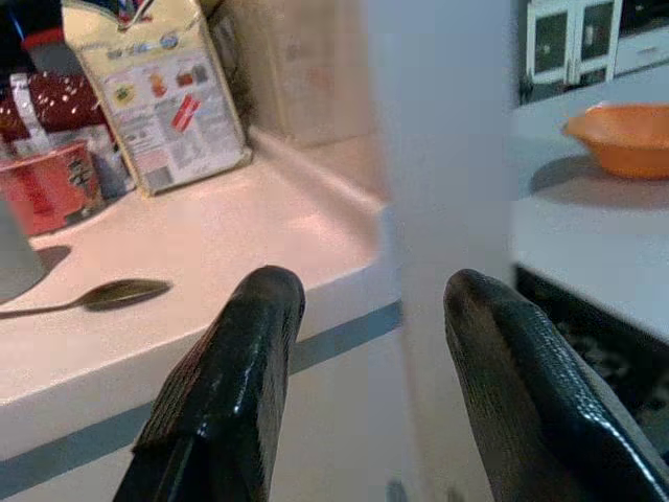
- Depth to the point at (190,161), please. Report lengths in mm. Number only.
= 526
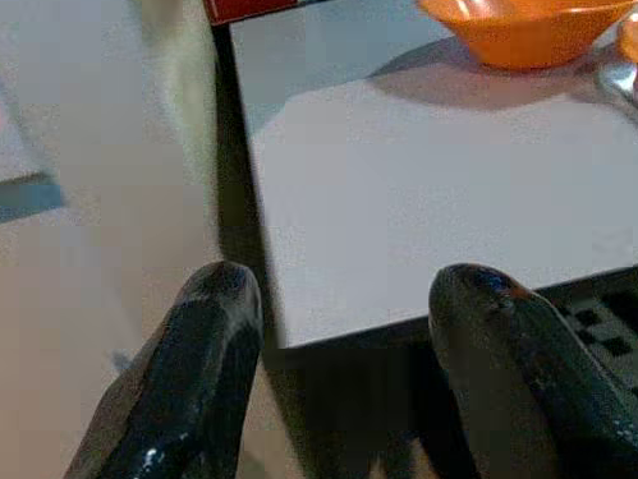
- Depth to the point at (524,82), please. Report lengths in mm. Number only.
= 448
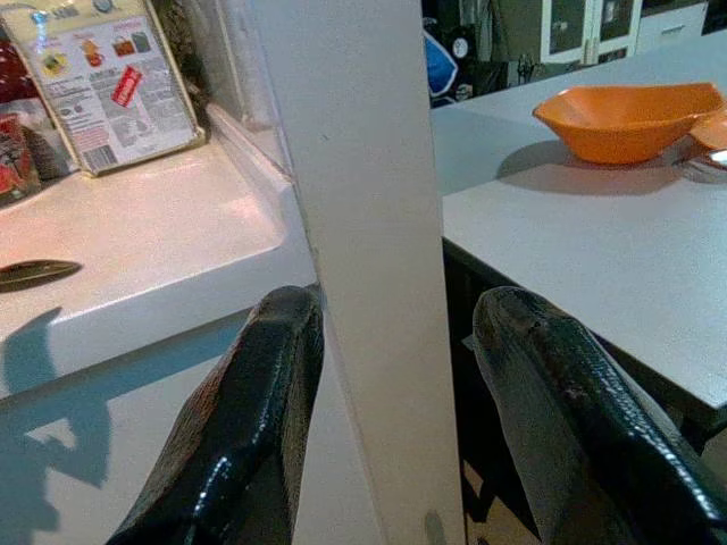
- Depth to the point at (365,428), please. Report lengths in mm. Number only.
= 393
